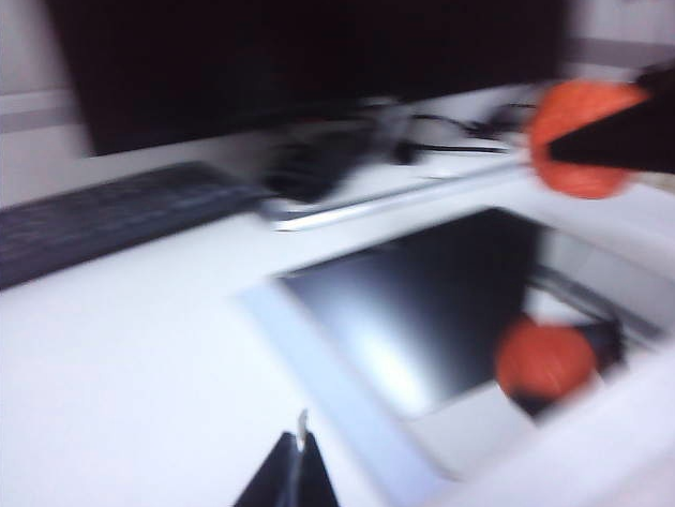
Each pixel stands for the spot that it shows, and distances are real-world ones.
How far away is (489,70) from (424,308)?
332 mm

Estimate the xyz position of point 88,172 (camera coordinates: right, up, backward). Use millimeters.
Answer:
(-274, 90, -544)

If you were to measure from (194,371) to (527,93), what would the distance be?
2.381 feet

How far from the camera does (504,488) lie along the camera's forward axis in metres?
0.205

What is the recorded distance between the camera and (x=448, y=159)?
597 millimetres

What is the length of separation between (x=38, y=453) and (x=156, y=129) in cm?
25.9

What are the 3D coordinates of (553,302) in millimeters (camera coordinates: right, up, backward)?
(143, -33, -321)

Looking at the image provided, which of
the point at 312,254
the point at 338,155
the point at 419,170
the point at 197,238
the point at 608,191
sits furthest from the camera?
the point at 419,170

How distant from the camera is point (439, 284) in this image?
0.346 metres

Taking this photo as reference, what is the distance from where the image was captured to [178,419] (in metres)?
0.249

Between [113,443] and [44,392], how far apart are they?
64mm

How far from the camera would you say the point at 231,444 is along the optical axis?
0.765 feet

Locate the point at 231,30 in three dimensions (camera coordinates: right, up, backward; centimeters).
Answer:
(-8.4, 17.9, -39.4)

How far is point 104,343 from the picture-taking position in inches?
12.10

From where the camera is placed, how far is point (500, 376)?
0.261 m

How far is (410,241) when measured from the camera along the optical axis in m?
0.408

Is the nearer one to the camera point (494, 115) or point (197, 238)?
point (197, 238)

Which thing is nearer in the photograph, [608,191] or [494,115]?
[608,191]

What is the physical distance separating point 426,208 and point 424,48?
0.159 meters

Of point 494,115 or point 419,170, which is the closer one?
point 419,170

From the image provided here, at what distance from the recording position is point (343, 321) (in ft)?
1.027

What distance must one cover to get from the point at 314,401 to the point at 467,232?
8.91 inches

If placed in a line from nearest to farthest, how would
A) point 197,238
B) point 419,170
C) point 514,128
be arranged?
point 197,238 → point 419,170 → point 514,128
